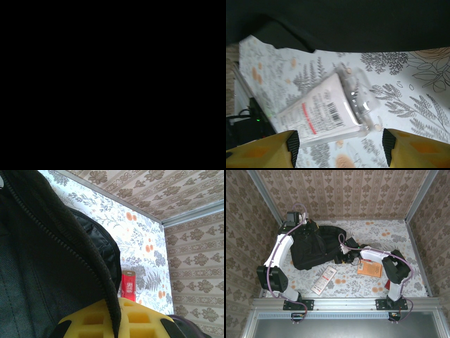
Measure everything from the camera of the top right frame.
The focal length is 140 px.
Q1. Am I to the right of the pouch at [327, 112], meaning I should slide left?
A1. yes

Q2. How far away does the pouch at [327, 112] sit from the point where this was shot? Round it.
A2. 19 centimeters

